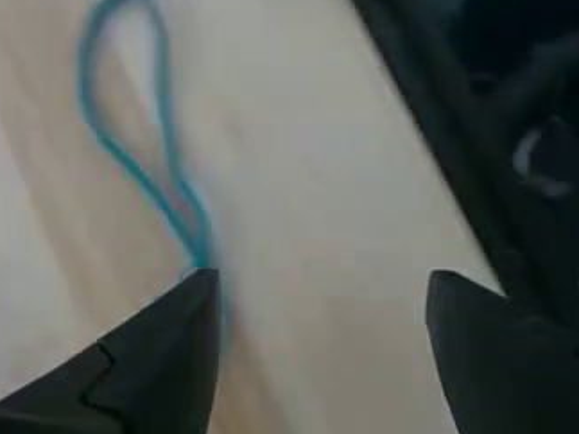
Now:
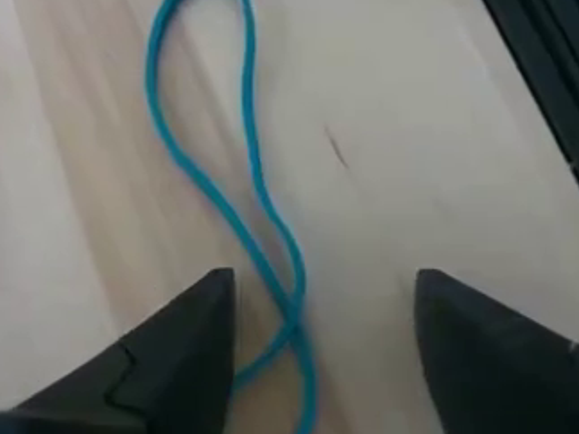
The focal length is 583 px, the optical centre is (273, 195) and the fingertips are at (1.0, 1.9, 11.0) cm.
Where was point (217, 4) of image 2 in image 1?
[136, 19]
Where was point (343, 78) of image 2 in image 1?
[240, 74]
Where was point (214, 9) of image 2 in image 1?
[134, 24]
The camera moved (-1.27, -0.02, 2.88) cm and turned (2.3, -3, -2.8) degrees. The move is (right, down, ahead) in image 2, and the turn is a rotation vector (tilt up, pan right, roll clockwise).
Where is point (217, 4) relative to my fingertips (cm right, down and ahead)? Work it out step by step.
Same point in image 1: (136, 19)
Lens distortion: small
Corrected for the turn = (136, 19) rotated by (-2.3, 3, 2.8) degrees = (177, 40)
Parallax in x = 177 - 217 = -40 px
Pixels from centre = 177 - 273 = -96 px
Depth = (focal length × move right - pixels from centre × move ahead) / parallax = (583 × (-1.27) - (-96) × 2.88) / (-40) = (-740.41 - (-276.48)) / (-40) = -463.93 / (-40) = 11.6 cm
Right of the camera = (x - centre x) × depth / focal length = (217 - 273) × 11.6 / 583 = -1.1 cm
Down from the camera = (y - centre y) × depth / focal length = (4 - 195) × 11.6 / 583 = -3.8 cm
From the fingertips = (right, down, depth) - fingertips = (-1.1, -3.8, 11.6) - (1.0, 1.9, 11.0) = (-2.1, -5.7, 0.6) cm
Between the fingers? no
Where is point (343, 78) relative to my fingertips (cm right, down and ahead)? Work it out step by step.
Same point in image 1: (240, 74)
Lens distortion: small
Corrected for the turn = (240, 74) rotated by (-2.3, 3, 2.8) degrees = (276, 98)
Parallax in x = 276 - 343 = -67 px
Pixels from centre = 276 - 273 = 3 px
Depth = (focal length × move right - pixels from centre × move ahead) / parallax = (583 × (-1.27) - 3 × 2.88) / (-67) = (-740.41 - 8.64) / (-67) = -749.05 / (-67) = 11.2 cm
Right of the camera = (x - centre x) × depth / focal length = (343 - 273) × 11.2 / 583 = 1.3 cm
Down from the camera = (y - centre y) × depth / focal length = (78 - 195) × 11.2 / 583 = -2.2 cm
From the fingertips = (right, down, depth) - fingertips = (1.3, -2.2, 11.2) - (1.0, 1.9, 11.0) = (0.3, -4.1, 0.2) cm
Between the fingers? no
